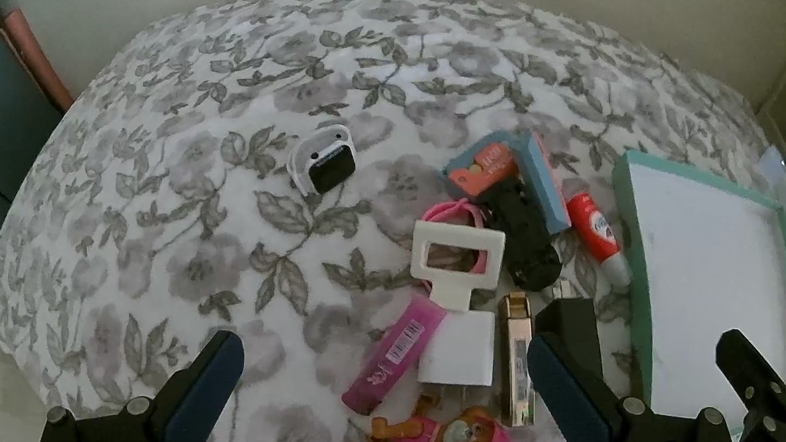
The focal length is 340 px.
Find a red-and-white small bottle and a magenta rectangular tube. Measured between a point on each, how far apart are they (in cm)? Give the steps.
Red-and-white small bottle: pixel (595, 228), depth ≈ 20.2 cm
Magenta rectangular tube: pixel (393, 351), depth ≈ 17.3 cm
Difference in the image plane ≈ 15.7 cm
Depth difference = 20.2 - 17.3 = 2.9 cm
Total distance = sqrt(difference in the image plane^2 + depth difference^2) = sqrt(15.7^2 + 2.9^2) = 16.0 cm
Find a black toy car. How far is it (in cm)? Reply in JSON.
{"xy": [526, 245], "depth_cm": 19.9}
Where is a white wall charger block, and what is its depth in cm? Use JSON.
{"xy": [458, 351], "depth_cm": 17.1}
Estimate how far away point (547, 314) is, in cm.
17.4
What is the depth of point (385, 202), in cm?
24.5
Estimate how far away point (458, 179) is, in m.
0.226
